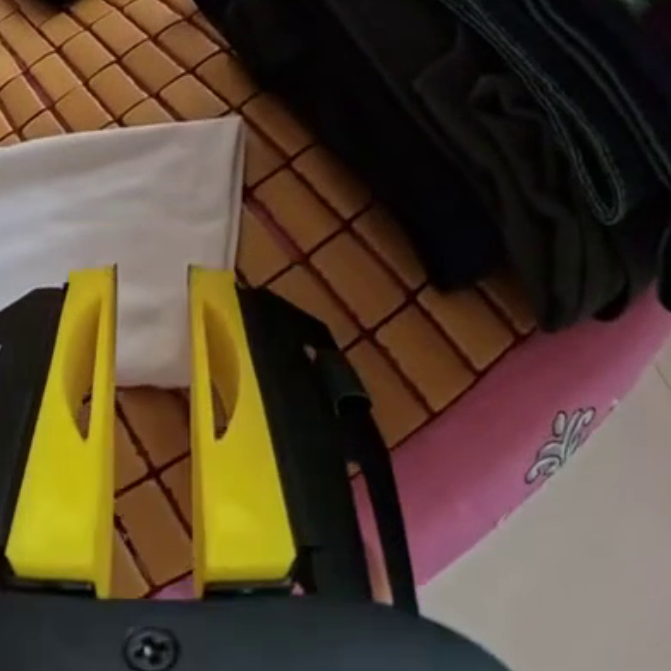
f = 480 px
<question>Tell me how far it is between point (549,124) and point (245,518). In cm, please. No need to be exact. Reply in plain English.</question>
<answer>15 cm</answer>
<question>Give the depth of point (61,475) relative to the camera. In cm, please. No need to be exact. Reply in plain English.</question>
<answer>Its depth is about 6 cm.</answer>
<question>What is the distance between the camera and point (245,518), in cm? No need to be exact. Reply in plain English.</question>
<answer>Somewhere near 7 cm.</answer>
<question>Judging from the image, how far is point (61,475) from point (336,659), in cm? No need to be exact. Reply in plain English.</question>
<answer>They're about 5 cm apart.</answer>
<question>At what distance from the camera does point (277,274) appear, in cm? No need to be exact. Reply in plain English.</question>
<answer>Point (277,274) sits about 20 cm away.</answer>
